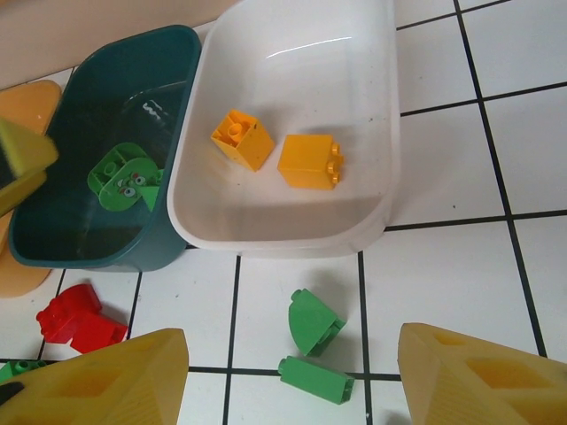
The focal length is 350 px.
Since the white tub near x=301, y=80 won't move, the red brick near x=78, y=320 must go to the right in the image to meet it.
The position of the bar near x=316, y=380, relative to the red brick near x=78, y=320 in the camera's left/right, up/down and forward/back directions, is 7.9 inches right, 0.2 inches down and 3.9 inches back.
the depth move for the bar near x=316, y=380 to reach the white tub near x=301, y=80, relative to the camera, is farther
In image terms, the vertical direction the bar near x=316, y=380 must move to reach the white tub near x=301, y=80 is up.
